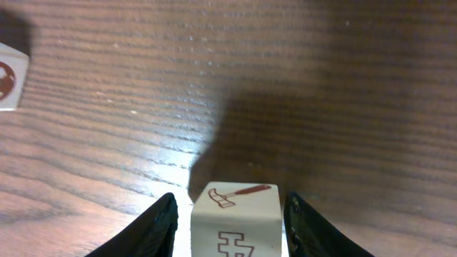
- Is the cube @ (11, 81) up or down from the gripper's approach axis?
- Up
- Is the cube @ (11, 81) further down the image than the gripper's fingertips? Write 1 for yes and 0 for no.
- 0
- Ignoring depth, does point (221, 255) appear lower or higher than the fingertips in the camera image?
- Lower
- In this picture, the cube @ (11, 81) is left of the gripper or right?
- Left
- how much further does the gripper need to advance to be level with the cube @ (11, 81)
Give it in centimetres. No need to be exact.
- Approximately 4 centimetres
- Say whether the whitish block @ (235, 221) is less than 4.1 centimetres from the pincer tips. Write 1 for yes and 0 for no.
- 1
